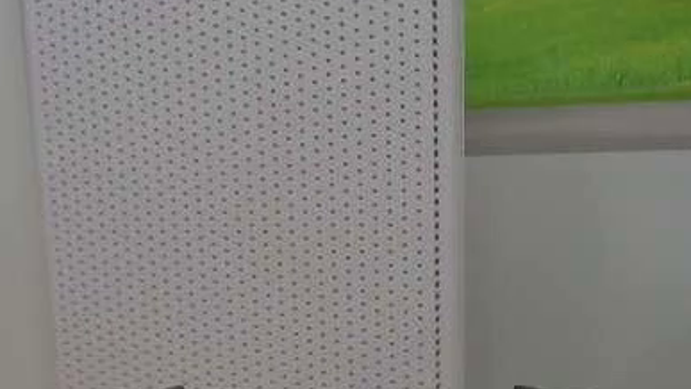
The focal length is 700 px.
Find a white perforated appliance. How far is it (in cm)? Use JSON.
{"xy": [247, 36], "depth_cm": 82.2}
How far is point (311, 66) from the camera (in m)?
0.81
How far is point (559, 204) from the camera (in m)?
1.28
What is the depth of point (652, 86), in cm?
121.2
